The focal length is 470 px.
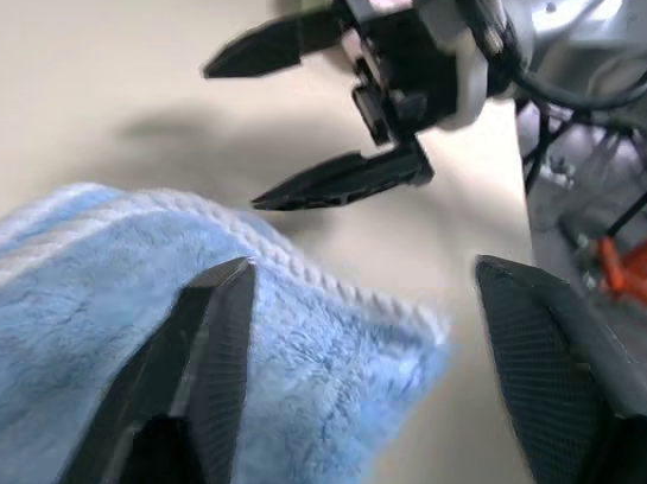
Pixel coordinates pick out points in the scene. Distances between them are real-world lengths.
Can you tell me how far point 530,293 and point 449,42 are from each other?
13.9 cm

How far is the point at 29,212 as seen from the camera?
16.2 centimetres

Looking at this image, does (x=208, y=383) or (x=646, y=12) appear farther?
(x=646, y=12)

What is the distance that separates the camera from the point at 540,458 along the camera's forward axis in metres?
0.07

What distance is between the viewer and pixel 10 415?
4.95 inches

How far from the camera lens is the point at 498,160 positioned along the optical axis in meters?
0.40

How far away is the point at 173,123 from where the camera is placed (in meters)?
0.26

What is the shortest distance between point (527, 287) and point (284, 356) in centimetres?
9.7

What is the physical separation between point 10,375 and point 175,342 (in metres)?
0.09

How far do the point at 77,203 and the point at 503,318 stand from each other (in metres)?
0.15

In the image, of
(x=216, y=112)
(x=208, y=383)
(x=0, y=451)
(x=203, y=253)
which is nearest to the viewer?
(x=208, y=383)

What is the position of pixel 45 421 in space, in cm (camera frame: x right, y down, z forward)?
(-7.6, 4.9, 12.8)

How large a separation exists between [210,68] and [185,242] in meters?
0.10

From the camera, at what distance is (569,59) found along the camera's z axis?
220mm

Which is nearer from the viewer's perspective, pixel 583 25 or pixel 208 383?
pixel 208 383

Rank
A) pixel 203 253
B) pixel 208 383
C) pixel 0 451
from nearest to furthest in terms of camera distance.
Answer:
1. pixel 208 383
2. pixel 0 451
3. pixel 203 253

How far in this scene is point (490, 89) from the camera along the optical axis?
0.698 ft

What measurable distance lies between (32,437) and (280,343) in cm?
7.5

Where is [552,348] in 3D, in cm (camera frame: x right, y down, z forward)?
(3.4, 1.6, 7.0)

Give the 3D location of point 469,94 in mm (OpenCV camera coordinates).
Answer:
(65, -66, 207)

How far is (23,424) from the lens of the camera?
126mm

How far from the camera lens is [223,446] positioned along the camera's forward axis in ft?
0.24
